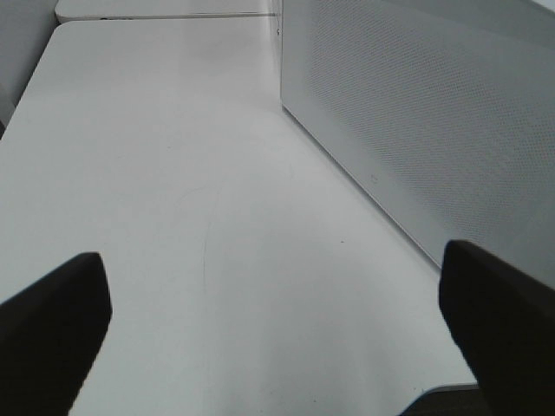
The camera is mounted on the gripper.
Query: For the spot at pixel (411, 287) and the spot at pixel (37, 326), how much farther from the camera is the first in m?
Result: Around 0.304 metres
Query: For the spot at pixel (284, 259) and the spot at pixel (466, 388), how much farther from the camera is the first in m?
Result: Around 0.072 metres
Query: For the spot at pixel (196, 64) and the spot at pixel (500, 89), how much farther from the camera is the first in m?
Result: Around 0.347 metres
